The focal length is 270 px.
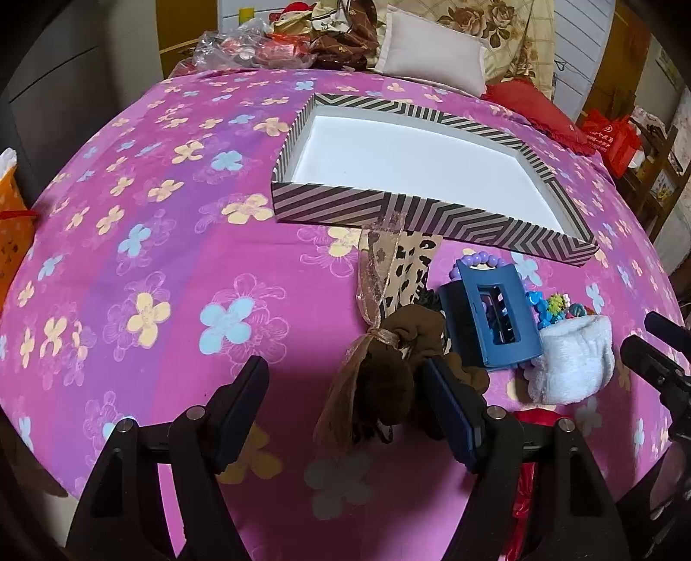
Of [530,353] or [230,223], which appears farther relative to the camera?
[230,223]

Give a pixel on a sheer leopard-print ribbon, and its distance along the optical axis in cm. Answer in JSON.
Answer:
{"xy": [389, 263], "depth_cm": 14.0}

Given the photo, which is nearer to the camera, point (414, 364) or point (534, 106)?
point (414, 364)

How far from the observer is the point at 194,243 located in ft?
0.595

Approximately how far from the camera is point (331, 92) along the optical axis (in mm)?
394

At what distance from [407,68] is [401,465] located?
98.5 cm

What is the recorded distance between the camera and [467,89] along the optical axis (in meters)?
0.643

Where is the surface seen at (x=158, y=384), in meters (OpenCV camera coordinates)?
(-0.114, 0.057, 0.124)

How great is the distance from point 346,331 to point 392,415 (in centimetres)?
6.5

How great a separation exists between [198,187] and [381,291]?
0.682 ft

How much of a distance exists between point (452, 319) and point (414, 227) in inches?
3.16

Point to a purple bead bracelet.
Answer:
[480,259]

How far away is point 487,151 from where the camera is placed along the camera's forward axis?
12.51 inches

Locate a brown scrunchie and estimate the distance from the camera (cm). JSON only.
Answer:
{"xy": [382, 380], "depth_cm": 10.9}

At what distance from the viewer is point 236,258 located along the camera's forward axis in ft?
0.580

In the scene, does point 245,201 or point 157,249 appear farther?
point 245,201

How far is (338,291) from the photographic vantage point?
0.560 ft

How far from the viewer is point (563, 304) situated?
0.179 m

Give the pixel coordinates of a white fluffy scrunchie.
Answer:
(575, 358)

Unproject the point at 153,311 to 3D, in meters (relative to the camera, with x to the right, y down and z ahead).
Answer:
(-0.132, 0.015, 0.148)

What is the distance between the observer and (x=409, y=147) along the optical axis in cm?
28.2
